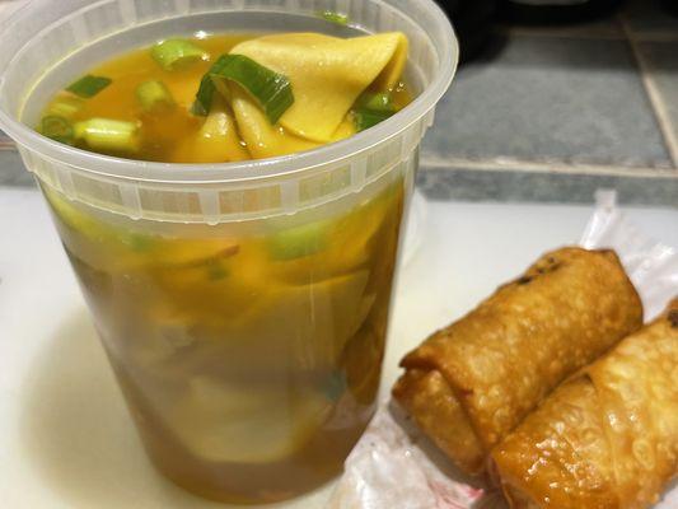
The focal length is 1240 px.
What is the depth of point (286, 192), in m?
0.35
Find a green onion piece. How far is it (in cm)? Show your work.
Pixel: (248, 80)
Edges: (202, 78), (293, 94)
Apparent size = sqrt((293 - 202)^2 + (94 - 78)^2) = 92 px
True size: about 2.8 cm
Distance = focal length * true size / apparent size = 1240 * 2.8 / 92 = 37.7 cm
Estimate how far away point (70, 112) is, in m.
0.40
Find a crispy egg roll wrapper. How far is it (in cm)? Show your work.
Pixel: (515, 350)
Edges: (421, 426), (622, 269)
Apparent size = sqrt((622 - 421)^2 + (426 - 269)^2) = 255 px
True size: about 9.0 cm
Distance = focal length * true size / apparent size = 1240 * 9.0 / 255 = 43.8 cm
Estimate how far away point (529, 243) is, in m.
0.54
